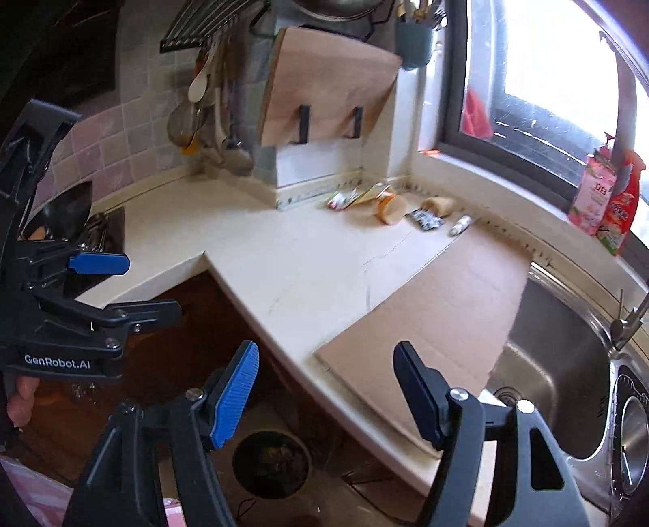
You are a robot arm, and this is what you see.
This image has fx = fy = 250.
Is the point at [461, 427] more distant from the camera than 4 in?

No.

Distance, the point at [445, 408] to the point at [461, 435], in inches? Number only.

0.5

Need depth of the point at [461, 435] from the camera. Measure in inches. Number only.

2.0

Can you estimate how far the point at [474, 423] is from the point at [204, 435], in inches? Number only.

3.3

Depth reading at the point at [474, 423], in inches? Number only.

2.2

